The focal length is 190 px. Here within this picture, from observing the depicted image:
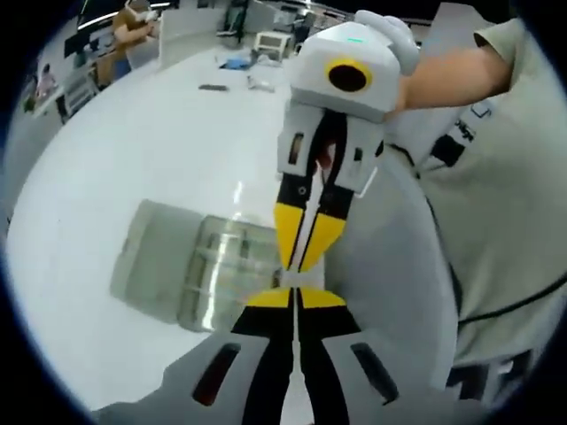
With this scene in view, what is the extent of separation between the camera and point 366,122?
0.127 metres

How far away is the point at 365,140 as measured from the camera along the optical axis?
0.128 metres

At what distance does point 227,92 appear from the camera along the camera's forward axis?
55.8cm

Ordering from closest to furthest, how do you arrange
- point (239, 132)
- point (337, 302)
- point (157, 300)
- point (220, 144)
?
point (337, 302), point (157, 300), point (220, 144), point (239, 132)

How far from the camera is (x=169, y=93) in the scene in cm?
49.8

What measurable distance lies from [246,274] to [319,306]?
0.678 feet

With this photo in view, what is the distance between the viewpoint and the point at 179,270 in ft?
0.727

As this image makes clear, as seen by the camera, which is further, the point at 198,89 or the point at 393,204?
the point at 198,89

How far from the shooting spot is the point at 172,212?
9.82 inches

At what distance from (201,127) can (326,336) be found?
0.509m

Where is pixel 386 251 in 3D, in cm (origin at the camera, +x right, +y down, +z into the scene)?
(14.9, 7.0, 26.5)

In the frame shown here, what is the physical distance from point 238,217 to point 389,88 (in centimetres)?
28.8

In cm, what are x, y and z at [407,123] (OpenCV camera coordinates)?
(165.9, -119.5, 215.2)

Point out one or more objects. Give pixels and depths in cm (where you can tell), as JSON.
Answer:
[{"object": "clear guide fixture", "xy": [221, 274]}, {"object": "person", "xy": [505, 204]}, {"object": "thin pale divider", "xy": [299, 281], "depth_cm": 28.0}, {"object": "white table", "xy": [134, 150], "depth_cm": 32.7}]

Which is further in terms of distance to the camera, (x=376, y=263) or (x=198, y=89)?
(x=198, y=89)

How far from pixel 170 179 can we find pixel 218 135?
169mm

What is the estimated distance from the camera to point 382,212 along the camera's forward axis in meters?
0.287

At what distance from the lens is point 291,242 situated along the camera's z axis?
13.4cm
